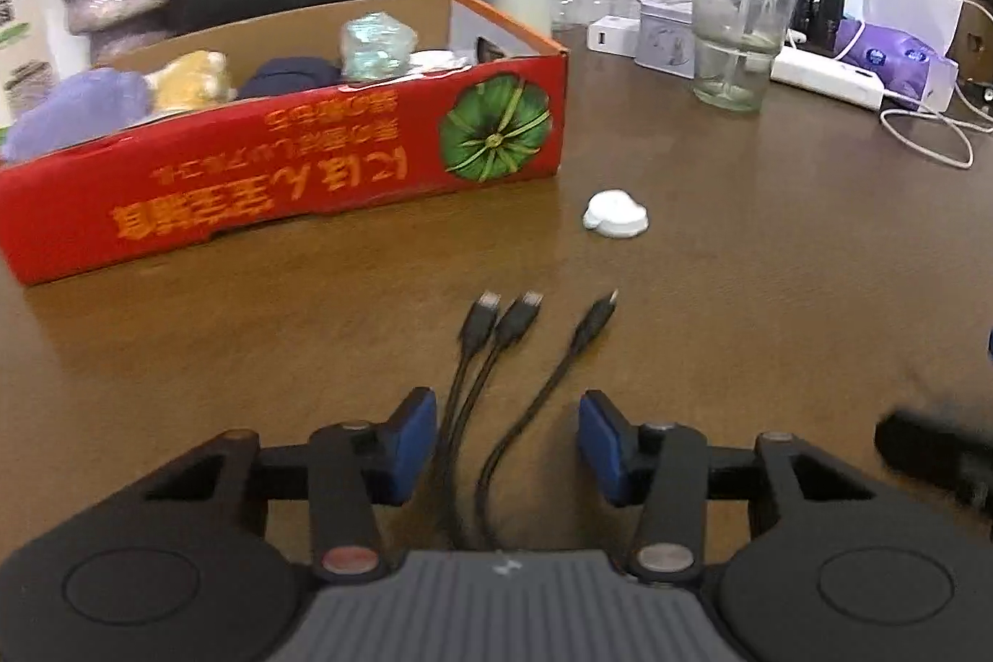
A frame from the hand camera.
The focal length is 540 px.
<question>Taking the red cardboard box at pixel (264, 177) as the reference point, is the small white round case at pixel (615, 214) to the right or to the left in the picture?</question>
<answer>Right.</answer>
<question>Is the small white round case at pixel (615, 214) wider than 0.07 meters across?</question>
<answer>No.</answer>
